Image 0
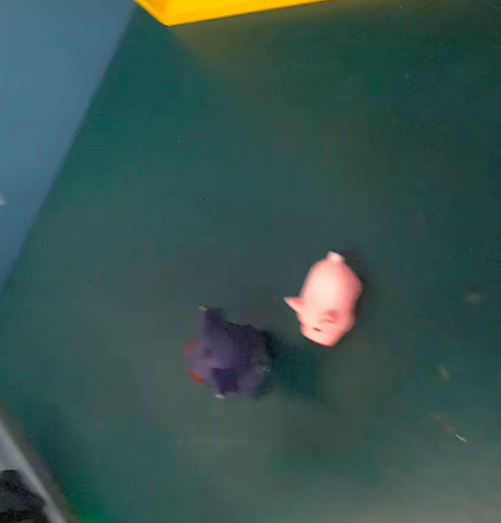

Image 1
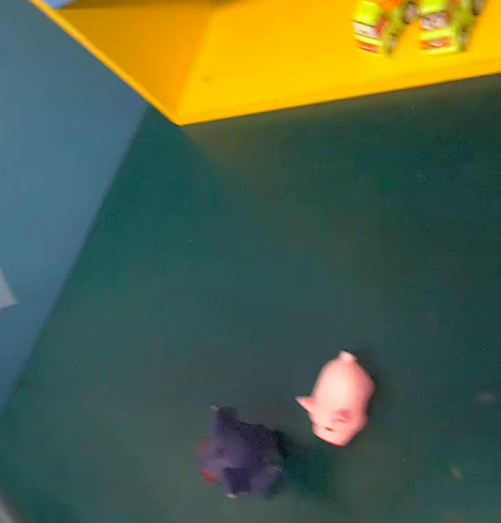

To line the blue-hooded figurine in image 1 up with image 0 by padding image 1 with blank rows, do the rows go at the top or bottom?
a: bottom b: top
a: bottom

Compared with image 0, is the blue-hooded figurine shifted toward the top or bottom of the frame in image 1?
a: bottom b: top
a: bottom

